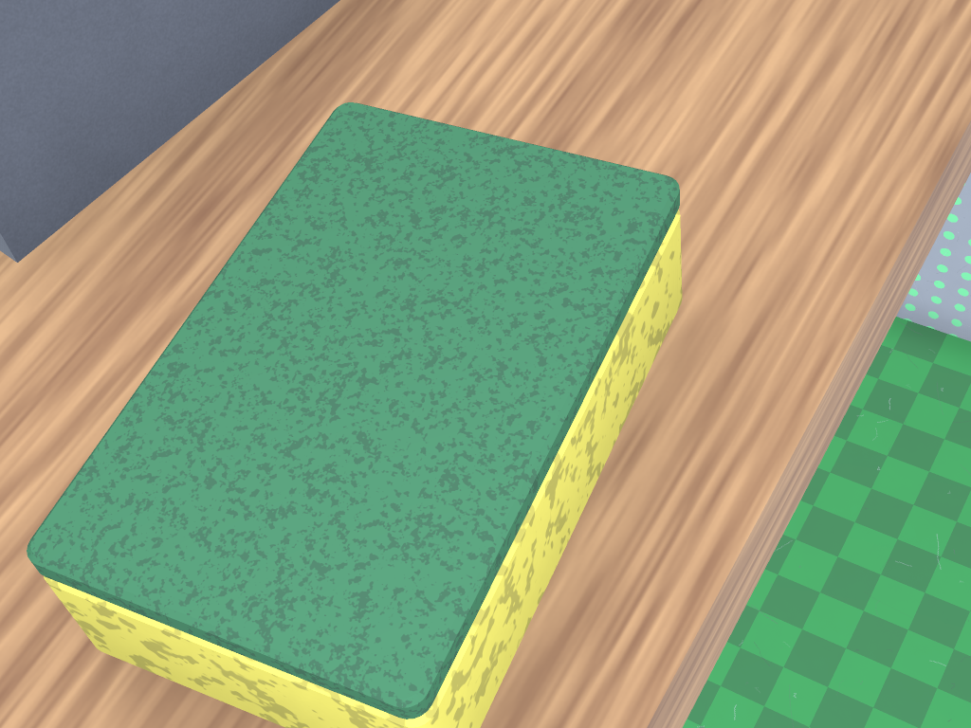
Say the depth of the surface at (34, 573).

About 26.5cm.

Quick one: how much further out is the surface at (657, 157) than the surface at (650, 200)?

About 5.4cm.

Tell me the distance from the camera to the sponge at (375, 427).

About 23.4cm.

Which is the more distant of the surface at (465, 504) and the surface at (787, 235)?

The surface at (787, 235).

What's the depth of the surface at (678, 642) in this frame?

About 24.2cm.

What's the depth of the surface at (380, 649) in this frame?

About 20.9cm.

